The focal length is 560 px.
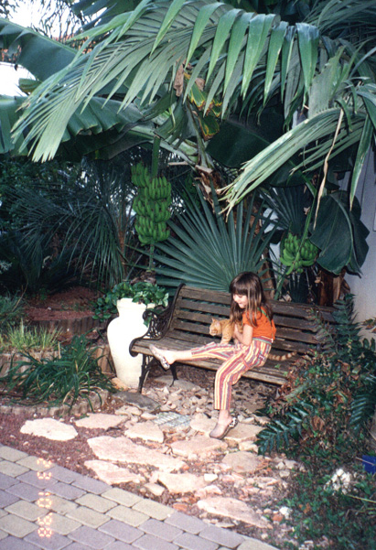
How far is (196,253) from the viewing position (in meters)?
5.76

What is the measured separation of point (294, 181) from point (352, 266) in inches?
34.2

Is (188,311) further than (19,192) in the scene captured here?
No

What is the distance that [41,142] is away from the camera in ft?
10.8

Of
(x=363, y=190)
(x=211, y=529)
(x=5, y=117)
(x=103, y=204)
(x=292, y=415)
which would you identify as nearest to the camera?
(x=211, y=529)

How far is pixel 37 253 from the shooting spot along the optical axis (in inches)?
297

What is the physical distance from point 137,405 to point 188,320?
4.19ft

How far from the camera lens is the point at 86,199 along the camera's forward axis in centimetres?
756

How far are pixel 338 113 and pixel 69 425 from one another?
3.06m

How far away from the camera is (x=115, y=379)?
5569 mm

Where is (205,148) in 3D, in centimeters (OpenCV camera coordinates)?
(17, -121, 535)

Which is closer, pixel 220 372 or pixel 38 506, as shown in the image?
pixel 38 506

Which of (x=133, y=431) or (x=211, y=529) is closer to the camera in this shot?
(x=211, y=529)

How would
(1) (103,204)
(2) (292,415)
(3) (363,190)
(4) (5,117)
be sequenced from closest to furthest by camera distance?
(2) (292,415) < (4) (5,117) < (3) (363,190) < (1) (103,204)

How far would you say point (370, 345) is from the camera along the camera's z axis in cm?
505

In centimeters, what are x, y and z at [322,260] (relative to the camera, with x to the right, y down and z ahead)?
(111, -12, 459)

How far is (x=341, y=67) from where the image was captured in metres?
3.32

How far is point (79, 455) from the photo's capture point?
3.98 metres

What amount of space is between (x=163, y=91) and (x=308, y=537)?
12.7 feet

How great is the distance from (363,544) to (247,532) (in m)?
0.61

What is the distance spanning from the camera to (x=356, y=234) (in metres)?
4.88

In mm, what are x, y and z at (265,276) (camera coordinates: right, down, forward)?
(905, 21, 6493)

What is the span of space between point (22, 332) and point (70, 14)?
20.5ft
